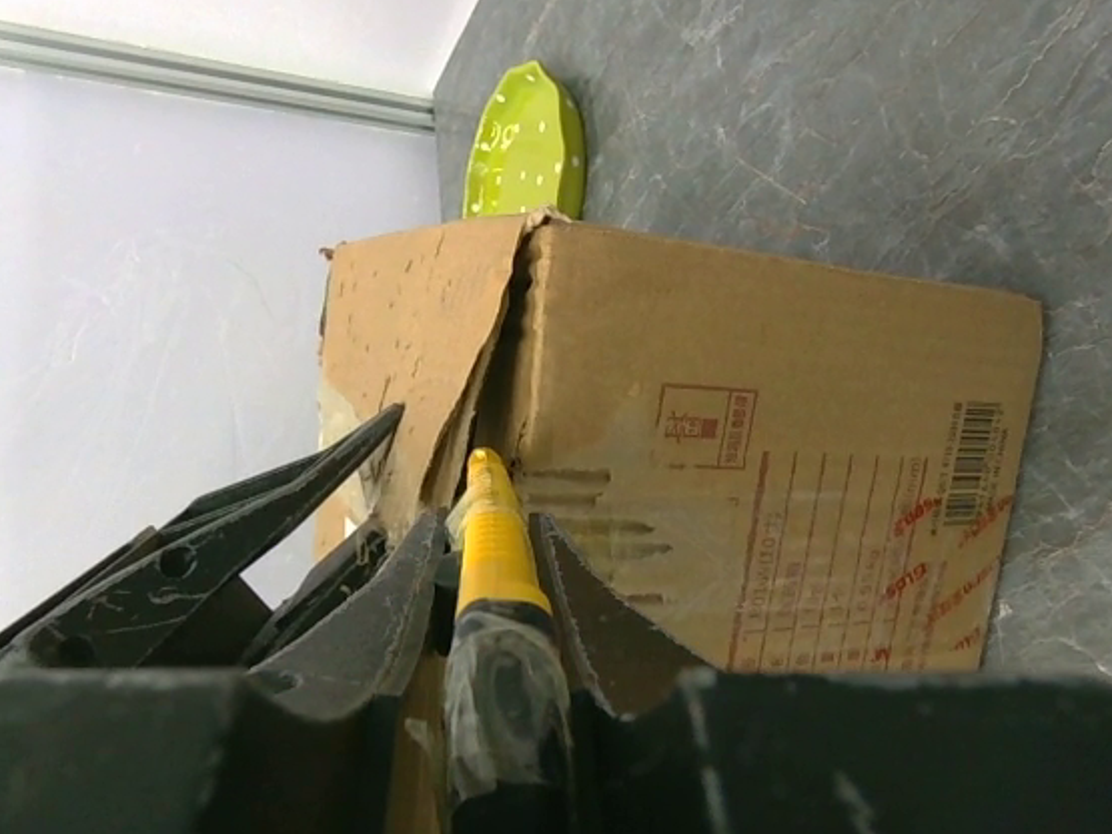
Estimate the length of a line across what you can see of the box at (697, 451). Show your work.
Real size ≈ 26.9 cm
Opposite edges: (322, 386), (1008, 505)
Apparent size = √((1008 − 322)² + (505 − 386)²) = 696 px
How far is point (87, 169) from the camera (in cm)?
78.7
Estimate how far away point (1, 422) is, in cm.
70.8
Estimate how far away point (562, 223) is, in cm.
18.1
